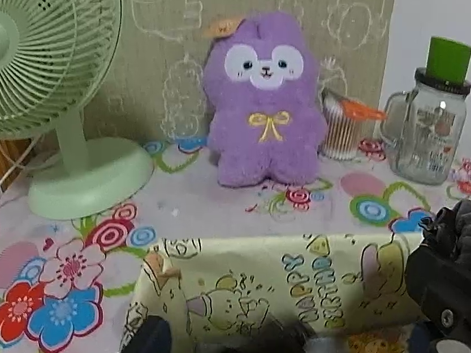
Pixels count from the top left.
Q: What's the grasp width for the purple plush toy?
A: Somewhere near 0.120 m.
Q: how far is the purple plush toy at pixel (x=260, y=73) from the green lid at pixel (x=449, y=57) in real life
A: Just about 0.217 m.
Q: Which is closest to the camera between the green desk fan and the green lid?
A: Should be the green desk fan.
